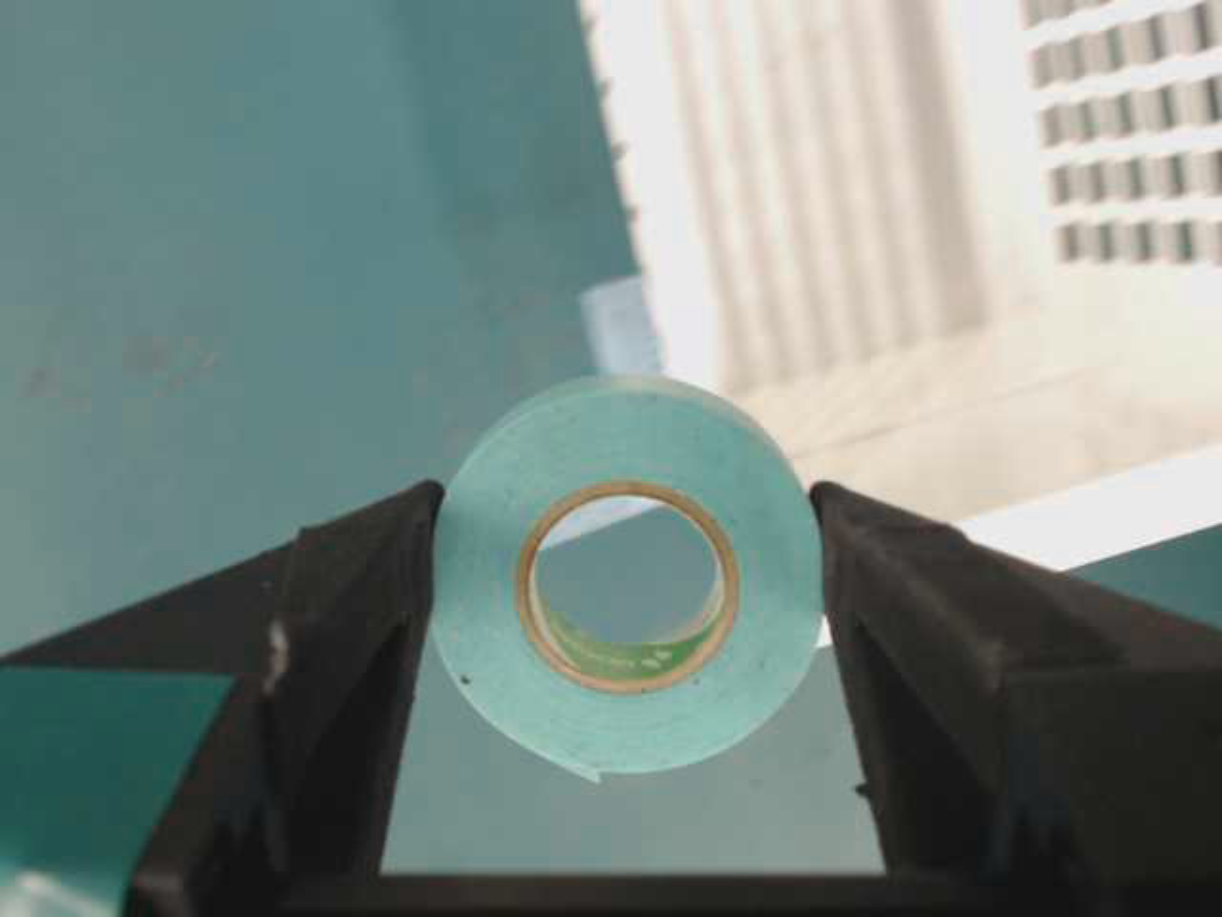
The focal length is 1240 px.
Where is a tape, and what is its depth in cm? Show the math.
Location: (596, 705)
Edge pixels: (627, 377), (627, 772)
Size in pixels = 772 - 377 = 395 px
Physical size ≈ 5.3 cm
Depth = focal length × physical size / size in pixels = 1240 × 5.3 / 395 = 16.6 cm
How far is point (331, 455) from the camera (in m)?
0.35
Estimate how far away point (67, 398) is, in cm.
33.9
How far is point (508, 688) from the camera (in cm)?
16.5
